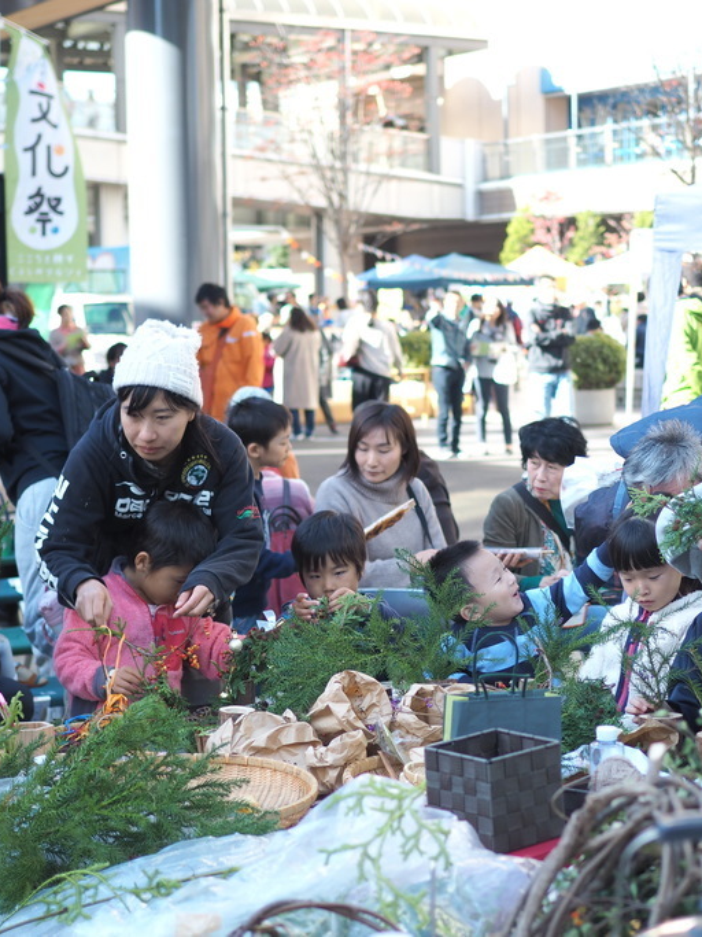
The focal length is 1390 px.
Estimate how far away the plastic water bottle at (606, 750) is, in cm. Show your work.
Edge pixels: (603, 724), (600, 788)
True size ≈ 12.5 cm
Apparent size = √((603 - 600)² + (788 - 724)²) = 64 px
Distance = focal length × true size / apparent size = 1390 × 12.5 / 64 = 271.5 cm
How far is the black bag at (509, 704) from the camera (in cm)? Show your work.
Edge pixels: (443, 707), (562, 708)
True size ≈ 22.5 cm
Apparent size = √((562 - 443)² + (708 - 707)²) = 119 px
Distance = focal length × true size / apparent size = 1390 × 22.5 / 119 = 262.8 cm
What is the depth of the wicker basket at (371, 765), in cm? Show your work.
Edge pixels: (343, 772), (402, 766)
True size ≈ 12.2 cm
Apparent size = √((402 - 343)² + (772 - 766)²) = 59 px
Distance = focal length × true size / apparent size = 1390 × 12.2 / 59 = 287.4 cm
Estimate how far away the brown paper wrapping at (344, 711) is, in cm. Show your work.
Edge pixels: (307, 716), (388, 697)
True size ≈ 18.2 cm
Apparent size = √((388 - 307)² + (716 - 697)²) = 83 px
Distance = focal length × true size / apparent size = 1390 × 18.2 / 83 = 304.8 cm
